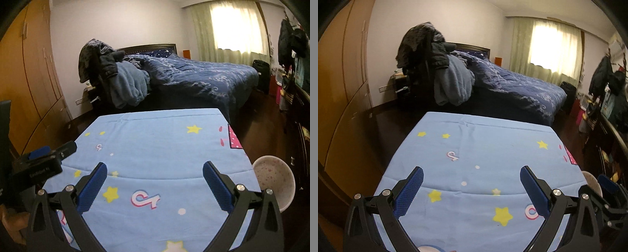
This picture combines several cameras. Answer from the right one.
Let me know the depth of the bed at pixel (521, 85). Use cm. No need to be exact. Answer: 85 cm
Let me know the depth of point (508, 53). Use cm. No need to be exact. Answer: 289 cm
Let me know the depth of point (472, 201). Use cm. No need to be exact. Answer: 20 cm
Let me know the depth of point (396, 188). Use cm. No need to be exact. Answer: 7 cm
